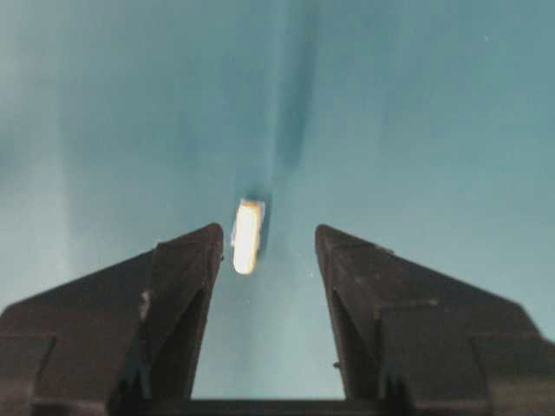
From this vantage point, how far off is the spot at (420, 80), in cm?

Roughly 20 centimetres from the viewpoint.

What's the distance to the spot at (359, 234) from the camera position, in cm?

It's roughly 13 centimetres from the lens.

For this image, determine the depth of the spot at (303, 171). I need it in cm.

About 21 centimetres.

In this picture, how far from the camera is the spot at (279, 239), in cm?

22 centimetres or so.

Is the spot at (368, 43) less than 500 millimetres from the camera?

yes

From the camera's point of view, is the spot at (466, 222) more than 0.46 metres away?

no

